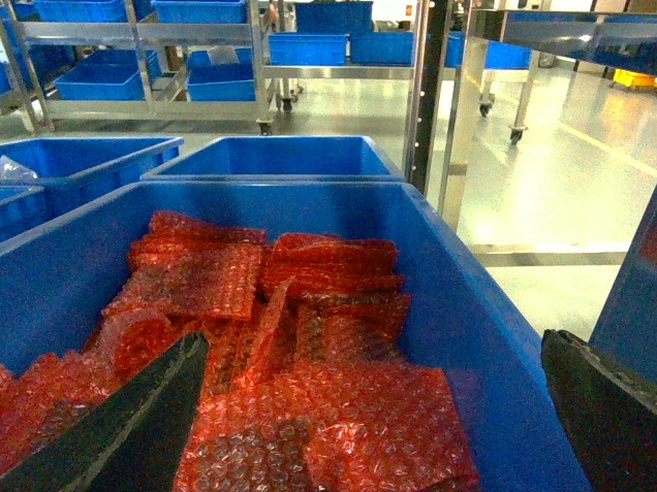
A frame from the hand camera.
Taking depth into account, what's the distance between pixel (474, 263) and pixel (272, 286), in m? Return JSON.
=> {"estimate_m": 0.201}
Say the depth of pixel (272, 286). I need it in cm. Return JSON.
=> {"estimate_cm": 40.7}
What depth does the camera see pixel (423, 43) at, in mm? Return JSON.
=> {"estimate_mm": 705}
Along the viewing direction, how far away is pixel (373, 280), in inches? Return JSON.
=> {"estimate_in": 16.7}
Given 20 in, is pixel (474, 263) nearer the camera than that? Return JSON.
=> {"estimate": true}
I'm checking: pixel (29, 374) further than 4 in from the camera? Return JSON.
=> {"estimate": true}
